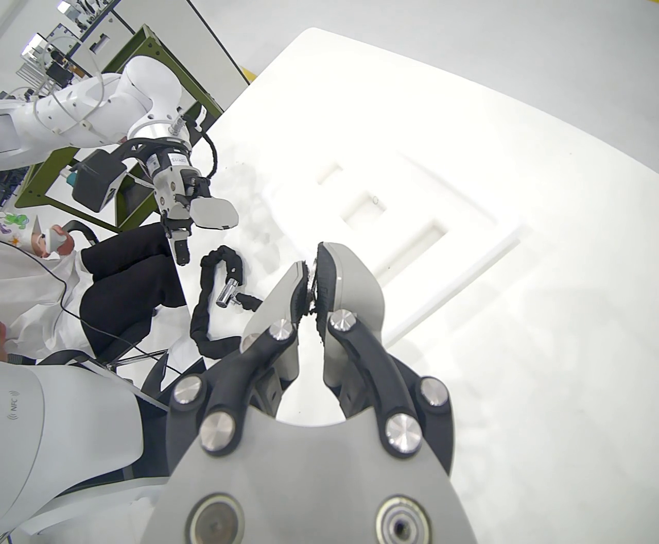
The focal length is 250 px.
<question>What distance is the point at column 394, row 156 from the camera at?</question>
<answer>32.7 cm from the camera.</answer>
<question>Tell me the distance from the viewpoint to the point at column 371, row 104.</question>
<answer>It's 41.3 cm away.</answer>
<question>What's the depth of the point at column 405, row 388 in this frame?</question>
<answer>It's 7.0 cm away.</answer>
<question>Along the viewing direction, how far away is the point at column 202, row 257?</question>
<answer>The depth is 45.1 cm.</answer>
<question>What's the depth to the point at column 521, row 138?</question>
<answer>The camera is 28.4 cm from the point at column 521, row 138.</answer>
